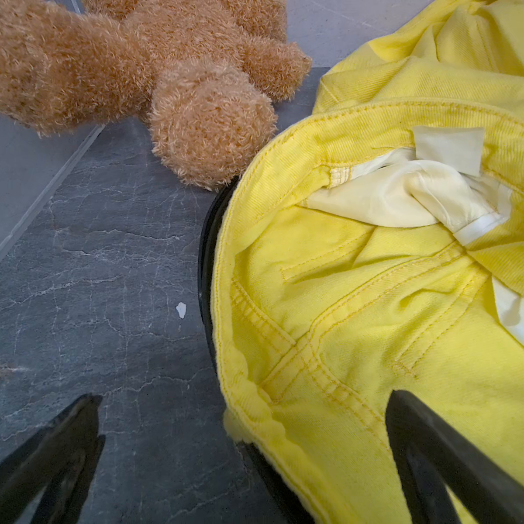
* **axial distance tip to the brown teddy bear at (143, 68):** 20.5 centimeters
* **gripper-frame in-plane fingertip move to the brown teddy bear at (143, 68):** 8.0 centimeters left / 10.3 centimeters up
